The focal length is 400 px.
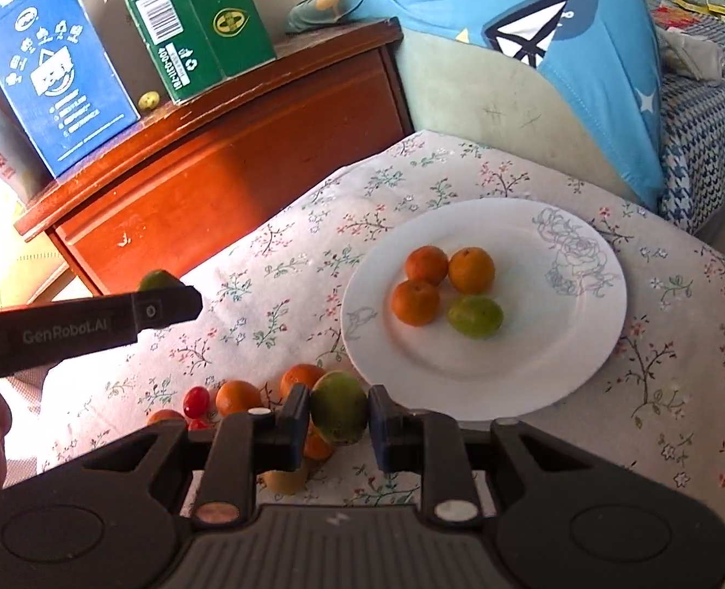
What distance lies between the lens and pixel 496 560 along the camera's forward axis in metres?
0.045

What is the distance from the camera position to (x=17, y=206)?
346 mm

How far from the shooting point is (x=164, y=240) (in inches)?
16.30

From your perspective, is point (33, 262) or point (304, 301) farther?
point (33, 262)

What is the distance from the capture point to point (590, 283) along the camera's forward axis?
24.4 centimetres

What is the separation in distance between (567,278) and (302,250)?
9.86 inches

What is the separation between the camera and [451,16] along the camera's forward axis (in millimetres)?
333

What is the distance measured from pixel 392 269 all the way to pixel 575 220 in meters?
0.153

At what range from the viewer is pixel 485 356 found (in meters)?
0.243

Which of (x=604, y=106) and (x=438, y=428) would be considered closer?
(x=438, y=428)

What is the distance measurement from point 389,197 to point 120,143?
0.281m

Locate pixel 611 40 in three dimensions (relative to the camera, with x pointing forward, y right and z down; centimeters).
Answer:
(21.7, 19.1, -18.9)

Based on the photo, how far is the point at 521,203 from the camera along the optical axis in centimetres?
31.9

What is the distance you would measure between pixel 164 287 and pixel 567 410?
0.759 ft

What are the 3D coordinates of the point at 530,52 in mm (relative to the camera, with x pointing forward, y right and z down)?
(287, 150, -210)

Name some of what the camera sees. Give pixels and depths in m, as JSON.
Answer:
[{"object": "plate", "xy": [559, 368], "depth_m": 0.213}]

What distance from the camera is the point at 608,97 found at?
25.1cm

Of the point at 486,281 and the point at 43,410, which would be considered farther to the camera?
the point at 43,410
